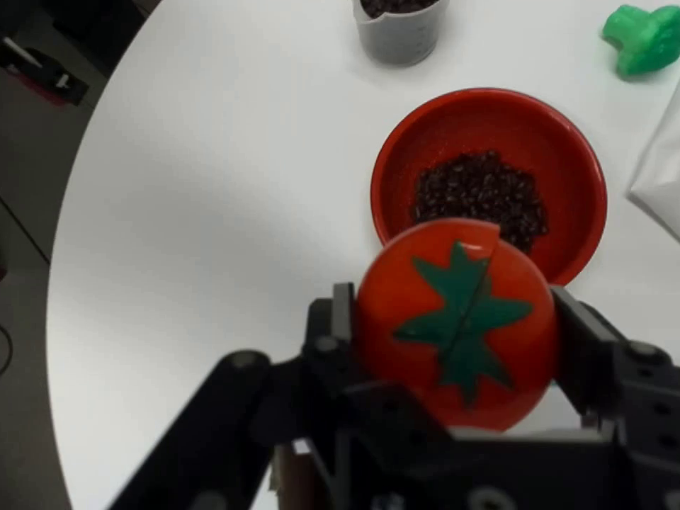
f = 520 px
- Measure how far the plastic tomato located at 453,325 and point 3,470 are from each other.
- 53.8 inches
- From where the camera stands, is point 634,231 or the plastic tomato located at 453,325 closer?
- The plastic tomato located at 453,325
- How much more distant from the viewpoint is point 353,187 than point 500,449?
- 13.4 inches
